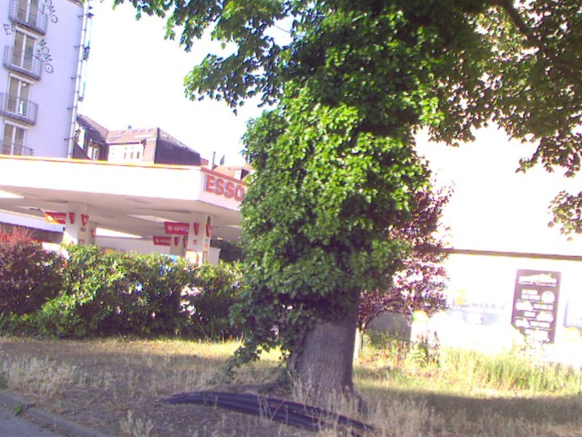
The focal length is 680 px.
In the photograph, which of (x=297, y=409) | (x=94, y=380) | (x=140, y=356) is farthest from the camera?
(x=140, y=356)

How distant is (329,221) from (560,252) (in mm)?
19861

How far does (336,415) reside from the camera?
5.64 m

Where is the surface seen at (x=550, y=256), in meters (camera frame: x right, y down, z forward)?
(8.77, 1.32, 24.05)

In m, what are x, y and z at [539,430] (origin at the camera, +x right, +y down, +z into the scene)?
(2.56, 2.12, 7.10)

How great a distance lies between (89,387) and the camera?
6.69 metres

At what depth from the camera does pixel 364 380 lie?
32.1 feet

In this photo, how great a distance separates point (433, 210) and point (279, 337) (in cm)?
711

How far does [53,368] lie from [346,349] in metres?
3.42

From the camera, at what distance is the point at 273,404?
5613 millimetres

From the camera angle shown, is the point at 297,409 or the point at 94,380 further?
the point at 94,380

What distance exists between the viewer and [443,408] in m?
7.66

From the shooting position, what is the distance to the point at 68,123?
147 ft

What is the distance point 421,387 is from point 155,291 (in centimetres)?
500

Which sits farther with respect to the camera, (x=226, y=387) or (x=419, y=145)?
(x=226, y=387)

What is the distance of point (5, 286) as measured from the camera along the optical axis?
10.2 meters

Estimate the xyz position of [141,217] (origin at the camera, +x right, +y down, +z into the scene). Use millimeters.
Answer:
(-5885, -62, 26349)

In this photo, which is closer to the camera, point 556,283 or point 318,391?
point 318,391

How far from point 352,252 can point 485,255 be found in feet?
66.7

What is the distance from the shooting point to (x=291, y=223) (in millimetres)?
5564

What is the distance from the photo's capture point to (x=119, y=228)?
3314cm

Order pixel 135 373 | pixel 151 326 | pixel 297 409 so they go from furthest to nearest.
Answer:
pixel 151 326 > pixel 135 373 > pixel 297 409

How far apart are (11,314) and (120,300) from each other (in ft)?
6.11
